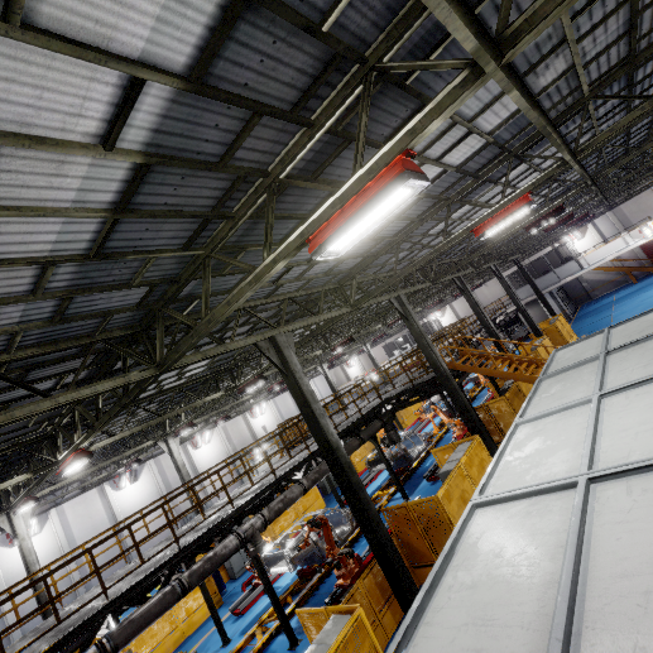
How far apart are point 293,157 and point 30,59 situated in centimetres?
309

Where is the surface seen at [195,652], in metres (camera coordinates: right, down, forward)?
(-4.61, 11.27, 14.54)

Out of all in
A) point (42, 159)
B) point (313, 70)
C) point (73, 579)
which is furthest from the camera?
point (73, 579)

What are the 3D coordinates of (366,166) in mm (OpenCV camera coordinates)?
(469, -1912, 4704)

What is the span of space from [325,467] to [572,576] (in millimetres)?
13777

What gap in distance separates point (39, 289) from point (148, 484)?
35.8 metres

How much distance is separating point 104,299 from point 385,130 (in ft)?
17.7

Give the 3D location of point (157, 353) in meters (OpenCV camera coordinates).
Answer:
(-3.47, 0.52, 8.13)

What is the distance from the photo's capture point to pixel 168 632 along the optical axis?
16.8m

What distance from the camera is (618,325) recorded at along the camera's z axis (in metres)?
8.09

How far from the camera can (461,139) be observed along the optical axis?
8047 millimetres

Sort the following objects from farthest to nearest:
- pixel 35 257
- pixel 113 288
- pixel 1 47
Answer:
pixel 113 288 > pixel 35 257 > pixel 1 47

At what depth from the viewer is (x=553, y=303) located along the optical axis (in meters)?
43.4

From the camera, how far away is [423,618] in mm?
2909

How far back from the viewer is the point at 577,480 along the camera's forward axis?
3457 mm

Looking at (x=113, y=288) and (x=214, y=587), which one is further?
(x=214, y=587)

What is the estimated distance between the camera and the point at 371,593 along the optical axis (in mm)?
10906

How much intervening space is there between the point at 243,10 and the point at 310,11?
0.69 meters

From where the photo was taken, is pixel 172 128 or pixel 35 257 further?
pixel 35 257

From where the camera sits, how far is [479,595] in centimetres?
284

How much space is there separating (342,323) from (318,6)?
23.4m

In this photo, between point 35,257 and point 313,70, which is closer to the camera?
point 313,70

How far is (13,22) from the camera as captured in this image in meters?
2.39
